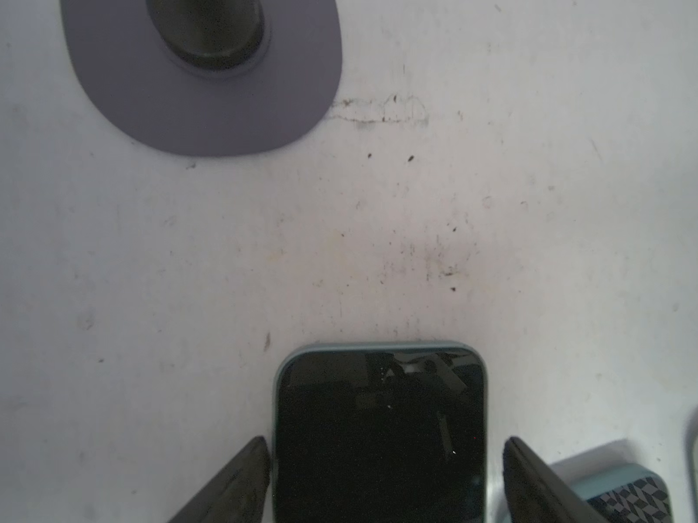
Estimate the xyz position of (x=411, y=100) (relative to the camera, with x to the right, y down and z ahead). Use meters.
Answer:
(0.025, -0.057, 0.114)

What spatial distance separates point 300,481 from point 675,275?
6.86 inches

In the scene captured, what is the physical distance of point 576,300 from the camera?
0.111 meters

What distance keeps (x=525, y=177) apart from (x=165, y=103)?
131 mm

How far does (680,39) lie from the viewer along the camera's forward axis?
0.418 feet

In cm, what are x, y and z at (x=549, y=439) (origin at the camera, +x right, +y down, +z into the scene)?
(8.0, 6.6, 10.4)

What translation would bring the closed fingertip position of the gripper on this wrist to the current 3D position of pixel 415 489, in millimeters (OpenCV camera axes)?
(13, 15, 5)

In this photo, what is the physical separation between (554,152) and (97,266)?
170mm

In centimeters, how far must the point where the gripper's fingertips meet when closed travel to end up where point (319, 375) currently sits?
3.0

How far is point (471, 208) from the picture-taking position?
0.112 metres

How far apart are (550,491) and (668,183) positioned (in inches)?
5.56

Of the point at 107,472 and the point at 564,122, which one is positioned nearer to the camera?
the point at 107,472

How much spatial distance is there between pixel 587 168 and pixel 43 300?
199 mm

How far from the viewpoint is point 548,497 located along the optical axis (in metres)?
0.057

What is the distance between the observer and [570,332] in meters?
0.109

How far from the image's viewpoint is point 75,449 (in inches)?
3.73

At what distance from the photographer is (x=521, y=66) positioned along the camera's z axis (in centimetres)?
11.9

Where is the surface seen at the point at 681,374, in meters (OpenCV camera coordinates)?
(0.148, 0.046, 0.111)

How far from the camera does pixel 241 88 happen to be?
0.109 m

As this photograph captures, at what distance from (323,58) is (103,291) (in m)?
0.103

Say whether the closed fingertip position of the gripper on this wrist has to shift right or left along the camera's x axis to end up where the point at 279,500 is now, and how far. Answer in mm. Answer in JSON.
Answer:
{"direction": "left", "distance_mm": 32}

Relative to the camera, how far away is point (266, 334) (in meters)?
0.102

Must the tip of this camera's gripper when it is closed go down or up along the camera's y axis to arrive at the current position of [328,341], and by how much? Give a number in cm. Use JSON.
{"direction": "up", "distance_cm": 3.2}

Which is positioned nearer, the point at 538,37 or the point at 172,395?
the point at 172,395

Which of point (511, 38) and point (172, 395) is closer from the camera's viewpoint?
point (172, 395)
